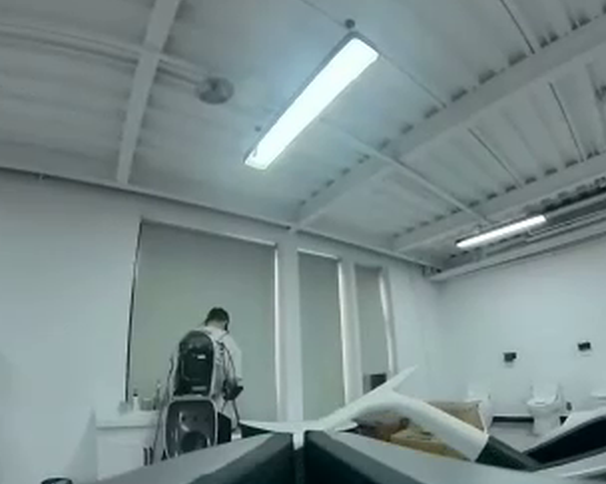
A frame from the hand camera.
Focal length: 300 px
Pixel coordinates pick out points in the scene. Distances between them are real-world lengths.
What's the distance between the spot at (80, 375) and the spot at (569, 281)? Answer in a sentence. From the spot at (80, 375) to the spot at (569, 281) it is 18.6 feet.
From the camera, how far is the spot at (88, 433)? Answer in a sentence. The range from the camera to the spot at (88, 433) is 5.6 feet.
Measure the straight-line distance from the spot at (88, 433) to the spot at (288, 291). Answer in a sentence. Going straight from the spot at (88, 433) to the spot at (288, 291) covers 7.6 feet.
